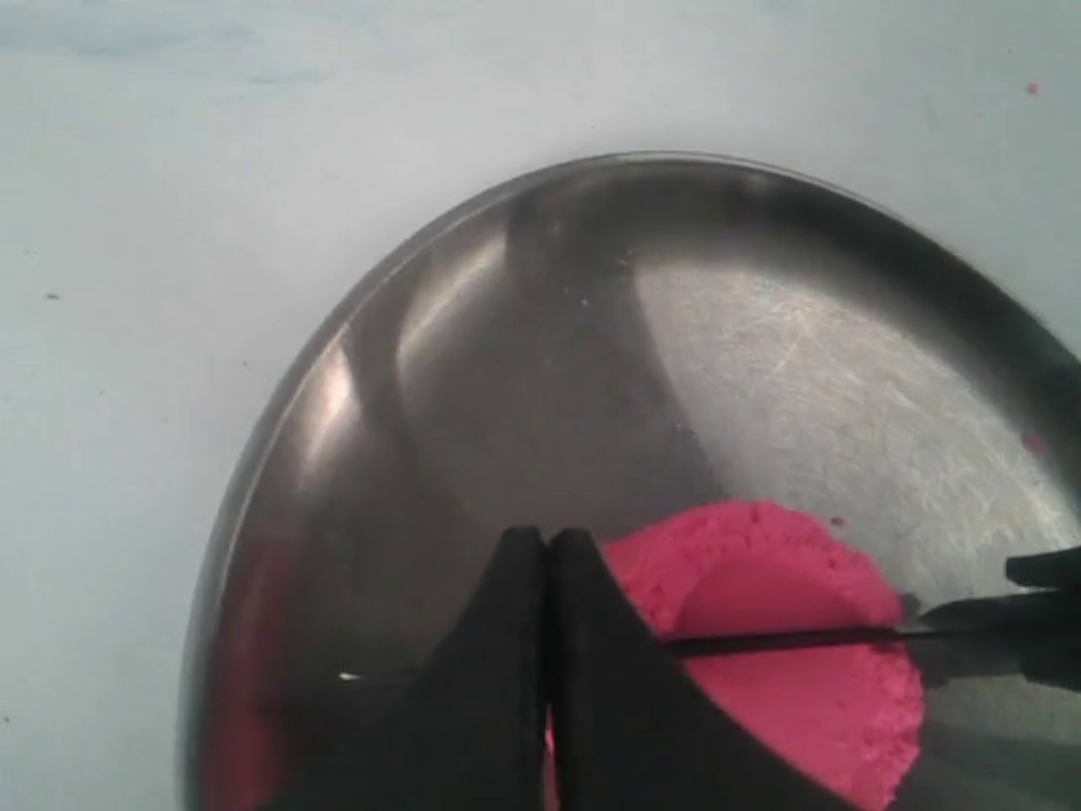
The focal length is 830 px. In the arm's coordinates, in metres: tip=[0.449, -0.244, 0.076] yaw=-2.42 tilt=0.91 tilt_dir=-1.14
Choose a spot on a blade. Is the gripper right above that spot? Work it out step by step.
Blade: at (796, 639)
Going straight down, the gripper lands at: (462, 646)
Offset right in the image ~ 0.053 m
Offset up in the image ~ 0.000 m
Image right, in the arm's axes = (cos(yaw), sin(yaw)) = (cos(-2.42), sin(-2.42)) = (-0.751, -0.661)
Image up, in the arm's axes = (-sin(yaw), cos(yaw)) = (0.661, -0.751)
Move = offset right * image right + offset up * image up = 0.053 * (-0.751, -0.661) + 0.000 * (0.661, -0.751) = (-0.040, -0.035) m
Target = tip + move = (0.449, -0.244) + (-0.040, -0.035) = (0.409, -0.279) m
Length of the move = sqrt((-0.040)**2 + (-0.035)**2) = 0.053 m
Lined up (within 0.02 m)? 0.053 >= 0.02, so no
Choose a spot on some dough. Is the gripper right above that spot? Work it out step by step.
Dough: at (845, 710)
Going straight down, the gripper lands at: (462, 646)
Offset right in the image ~ 0.062 m
Offset up in the image ~ -0.011 m
Image right, in the arm's axes = (cos(yaw), sin(yaw)) = (cos(-2.42), sin(-2.42)) = (-0.751, -0.661)
Image up, in the arm's axes = (-sin(yaw), cos(yaw)) = (0.661, -0.751)
Move = offset right * image right + offset up * image up = 0.062 * (-0.751, -0.661) + (-0.011) * (0.661, -0.751) = (-0.054, -0.033) m
Target = tip + move = (0.449, -0.244) + (-0.054, -0.033) = (0.395, -0.277) m
Length of the move = sqrt((-0.054)**2 + (-0.033)**2) = 0.063 m
Lined up (within 0.02 m)? 0.063 >= 0.02, so no
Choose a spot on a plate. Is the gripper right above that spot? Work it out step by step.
Plate: at (509, 338)
Going straight down, the gripper lands at: (462, 646)
Offset right in the image ~ 0.008 m
Offset up in the image ~ 0.069 m
Image right, in the arm's axes = (cos(yaw), sin(yaw)) = (cos(-2.42), sin(-2.42)) = (-0.751, -0.661)
Image up, in the arm's axes = (-sin(yaw), cos(yaw)) = (0.661, -0.751)
Move = offset right * image right + offset up * image up = 0.008 * (-0.751, -0.661) + 0.069 * (0.661, -0.751) = (0.040, -0.057) m
Target = tip + move = (0.449, -0.244) + (0.040, -0.057) = (0.489, -0.301) m
Length of the move = sqrt(0.040**2 + (-0.057)**2) = 0.070 m
Lined up (within 0.02 m)? 0.070 >= 0.02, so no
